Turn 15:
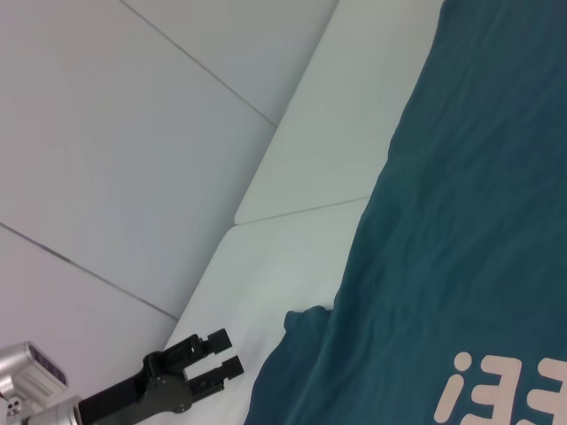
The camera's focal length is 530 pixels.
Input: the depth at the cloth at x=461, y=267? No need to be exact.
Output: around 42cm
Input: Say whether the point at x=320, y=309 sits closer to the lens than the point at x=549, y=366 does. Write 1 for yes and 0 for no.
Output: 0
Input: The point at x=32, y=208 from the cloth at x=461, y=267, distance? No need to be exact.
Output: around 65cm
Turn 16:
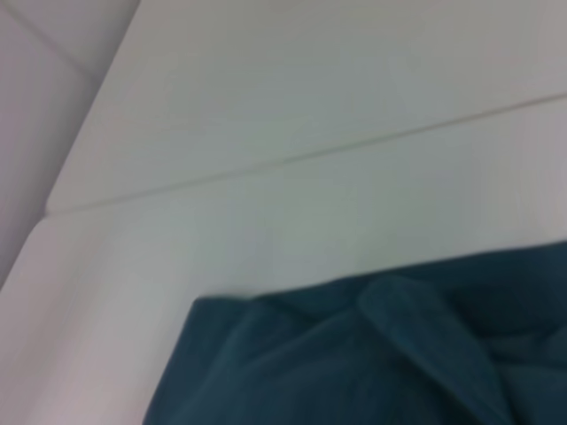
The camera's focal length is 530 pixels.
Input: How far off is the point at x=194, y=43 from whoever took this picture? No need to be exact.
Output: around 64cm
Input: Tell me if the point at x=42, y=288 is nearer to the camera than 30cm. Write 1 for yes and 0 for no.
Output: 0
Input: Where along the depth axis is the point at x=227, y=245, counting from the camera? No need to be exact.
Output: around 41cm
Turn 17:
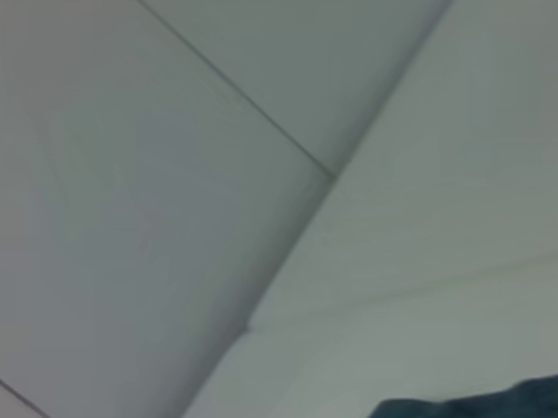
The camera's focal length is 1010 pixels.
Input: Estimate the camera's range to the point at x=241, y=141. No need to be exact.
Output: around 110cm
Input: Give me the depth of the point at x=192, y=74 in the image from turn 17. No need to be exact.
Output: around 108cm
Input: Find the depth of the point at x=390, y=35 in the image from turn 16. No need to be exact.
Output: around 42cm
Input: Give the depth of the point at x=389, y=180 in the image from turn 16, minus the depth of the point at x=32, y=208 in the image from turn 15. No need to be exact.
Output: -47cm
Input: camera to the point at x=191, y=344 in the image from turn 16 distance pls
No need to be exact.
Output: around 35cm
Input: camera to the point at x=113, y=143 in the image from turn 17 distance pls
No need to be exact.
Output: around 103cm
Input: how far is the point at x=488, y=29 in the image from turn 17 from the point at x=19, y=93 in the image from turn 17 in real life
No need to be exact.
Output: around 48cm
